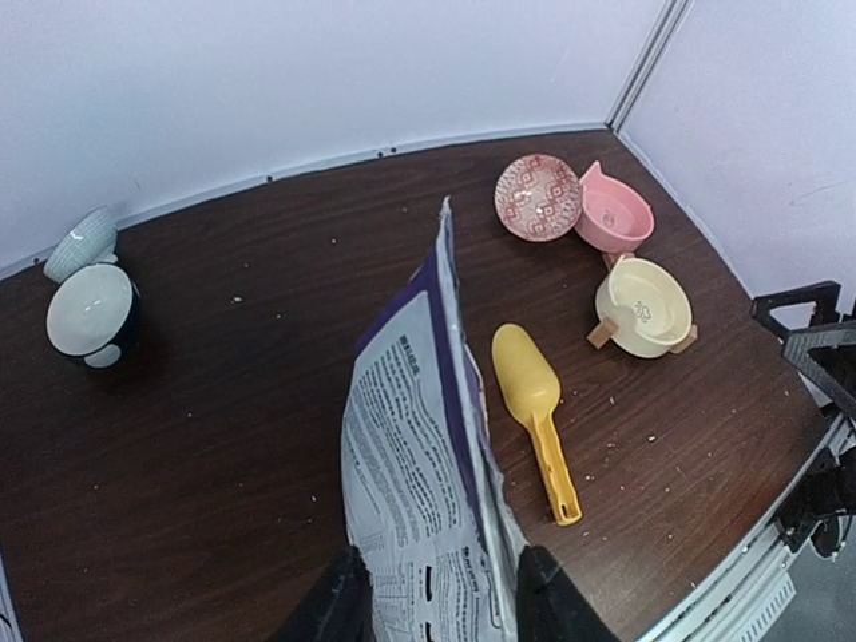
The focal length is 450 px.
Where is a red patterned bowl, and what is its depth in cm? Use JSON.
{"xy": [539, 193], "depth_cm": 60.1}
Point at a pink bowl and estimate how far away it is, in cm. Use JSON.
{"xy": [617, 221], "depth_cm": 61.8}
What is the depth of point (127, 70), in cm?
35.7
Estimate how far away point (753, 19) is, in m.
0.486
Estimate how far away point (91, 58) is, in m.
0.318
